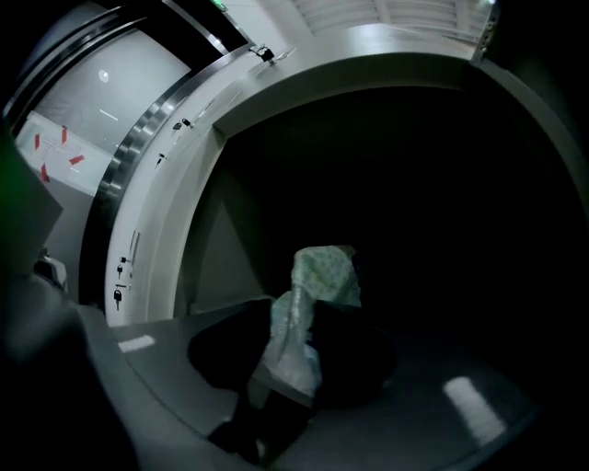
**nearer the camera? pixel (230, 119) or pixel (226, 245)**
Between pixel (230, 119) and pixel (226, 245), the one closer to the camera is pixel (230, 119).

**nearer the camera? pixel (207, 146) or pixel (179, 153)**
Between pixel (207, 146) and pixel (179, 153), the one closer to the camera is pixel (207, 146).

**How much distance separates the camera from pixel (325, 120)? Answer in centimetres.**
The camera sees pixel (325, 120) at a depth of 10.8 centimeters.

